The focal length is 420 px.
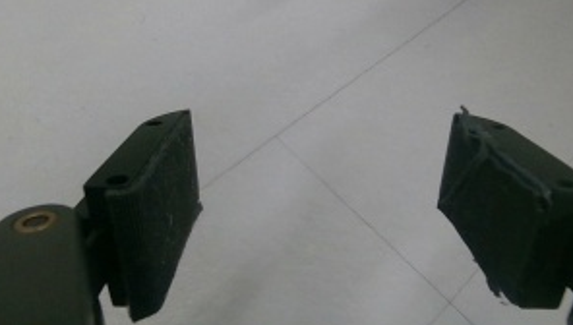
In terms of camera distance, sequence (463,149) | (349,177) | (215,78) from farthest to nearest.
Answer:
(215,78)
(349,177)
(463,149)

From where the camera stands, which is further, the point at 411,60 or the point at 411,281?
the point at 411,60

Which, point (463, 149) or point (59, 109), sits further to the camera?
point (59, 109)

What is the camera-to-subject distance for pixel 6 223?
0.247ft

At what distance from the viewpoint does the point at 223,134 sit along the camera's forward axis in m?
0.17

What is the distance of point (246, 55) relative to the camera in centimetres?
20.0

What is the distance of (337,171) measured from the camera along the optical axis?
169 millimetres

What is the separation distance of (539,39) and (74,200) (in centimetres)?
23.0

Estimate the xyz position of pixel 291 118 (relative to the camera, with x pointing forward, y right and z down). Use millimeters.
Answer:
(181, 2, -19)

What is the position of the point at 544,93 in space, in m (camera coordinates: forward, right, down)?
(0.196, 0.121, -0.032)

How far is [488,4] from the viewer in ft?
0.75

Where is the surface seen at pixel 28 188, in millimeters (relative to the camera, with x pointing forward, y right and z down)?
(157, -97, 10)

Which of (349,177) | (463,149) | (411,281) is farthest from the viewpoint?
(349,177)

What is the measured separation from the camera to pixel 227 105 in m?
0.18

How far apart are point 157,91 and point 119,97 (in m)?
0.02

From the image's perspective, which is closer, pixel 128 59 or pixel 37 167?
pixel 37 167

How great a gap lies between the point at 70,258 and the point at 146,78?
13.6 cm

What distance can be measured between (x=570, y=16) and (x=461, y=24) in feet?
0.21

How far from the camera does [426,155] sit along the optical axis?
0.17 metres

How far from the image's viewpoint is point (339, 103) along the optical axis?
0.19 metres

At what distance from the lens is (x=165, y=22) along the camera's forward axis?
208mm

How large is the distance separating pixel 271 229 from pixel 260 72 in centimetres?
7.7

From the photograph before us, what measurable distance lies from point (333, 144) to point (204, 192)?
0.186 feet
